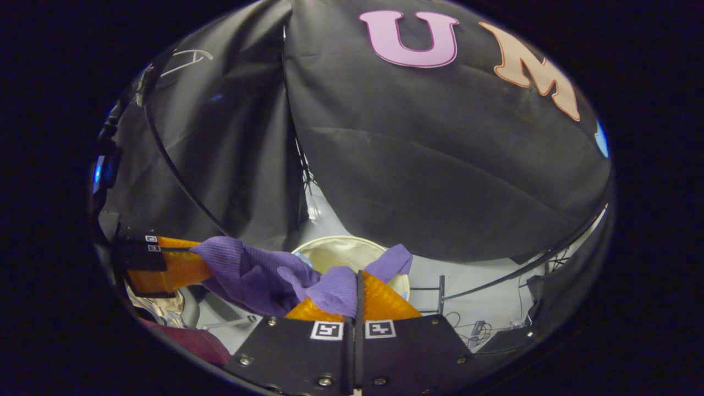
Tell me the distance from the camera to the spot at (472,101).
(A) 15.1 centimetres
(B) 31.7 centimetres
(B) 31.7 centimetres
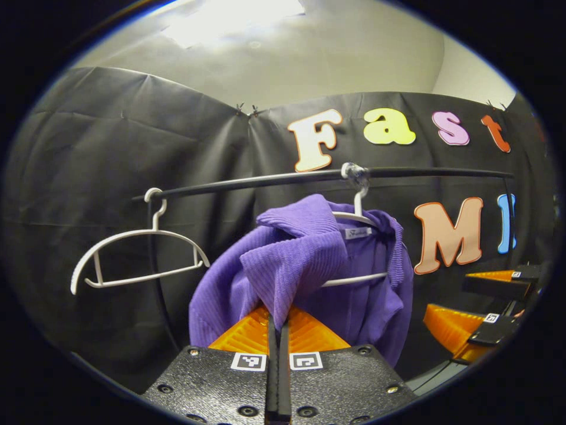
Tell me the distance from the camera to the spot at (235,137).
(A) 86.4 centimetres
(B) 138.6 centimetres
(A) 86.4 centimetres
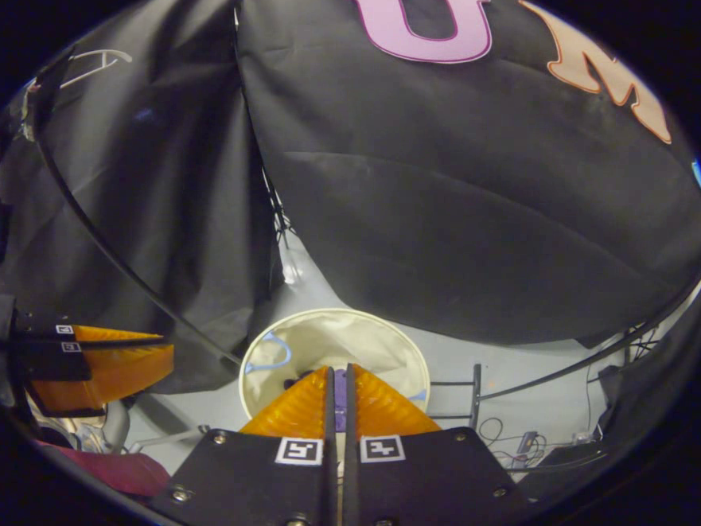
Tell me the distance from the camera to the spot at (376,252).
(A) 75.9 centimetres
(B) 112.6 centimetres
(A) 75.9 centimetres
